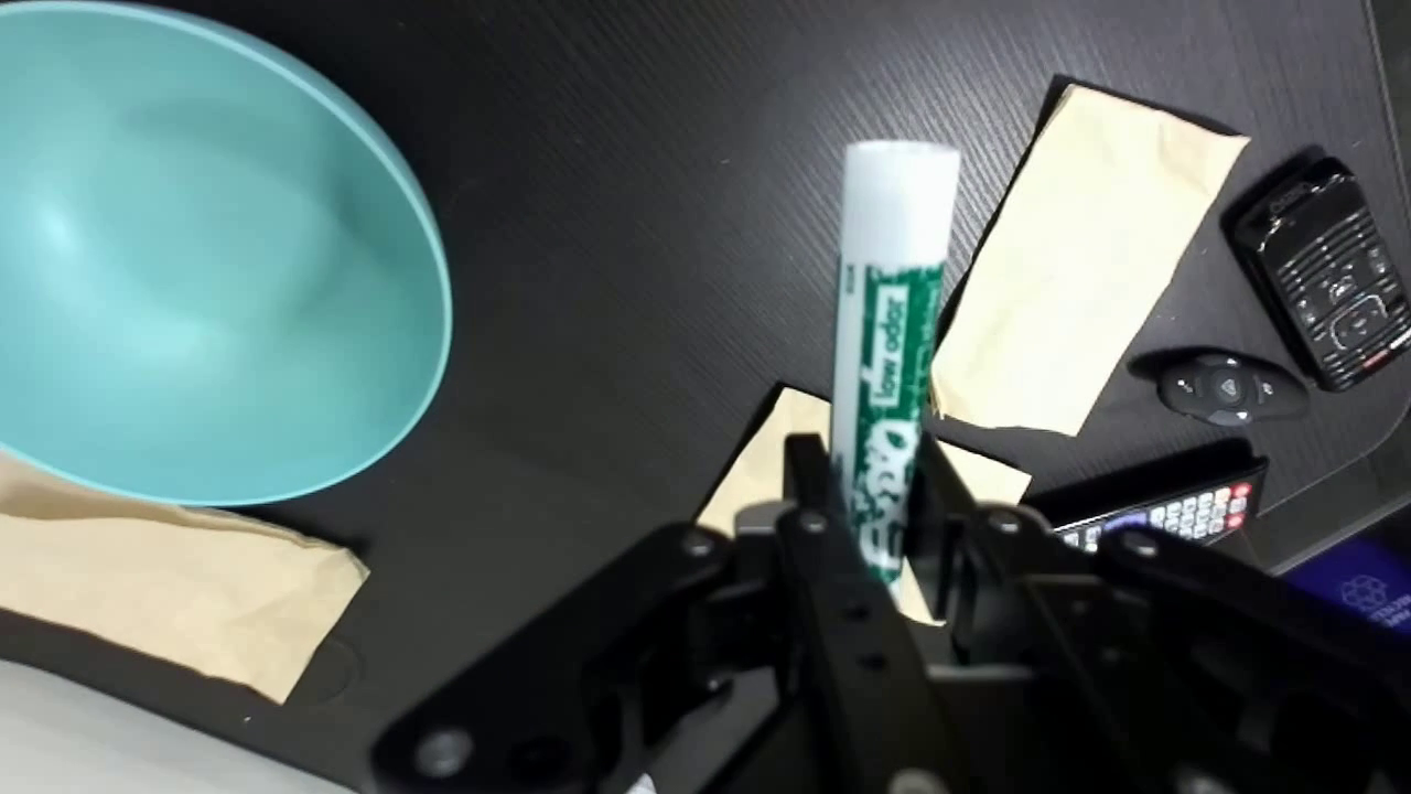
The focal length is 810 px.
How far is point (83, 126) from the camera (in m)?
0.27
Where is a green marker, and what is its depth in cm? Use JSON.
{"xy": [887, 365], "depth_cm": 14.1}
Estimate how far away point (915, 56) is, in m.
0.32
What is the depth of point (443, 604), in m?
0.44
